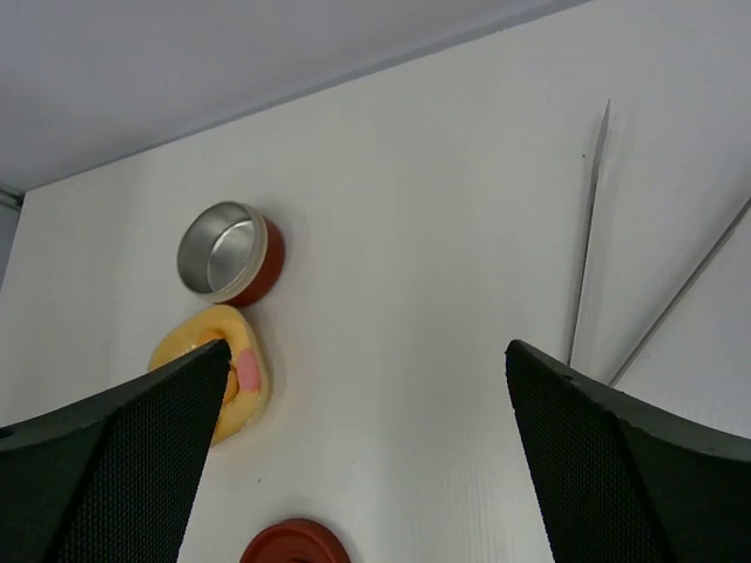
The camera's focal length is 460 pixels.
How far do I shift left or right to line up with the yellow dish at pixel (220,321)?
Left: 16.6 centimeters
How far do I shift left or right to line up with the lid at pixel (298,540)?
Left: 6.4 centimeters
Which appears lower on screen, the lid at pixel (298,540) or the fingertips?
The lid at pixel (298,540)
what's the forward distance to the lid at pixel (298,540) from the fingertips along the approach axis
~0.7 centimeters
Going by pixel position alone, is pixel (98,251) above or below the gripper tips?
Above
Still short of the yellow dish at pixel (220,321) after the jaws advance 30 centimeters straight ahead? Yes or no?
No
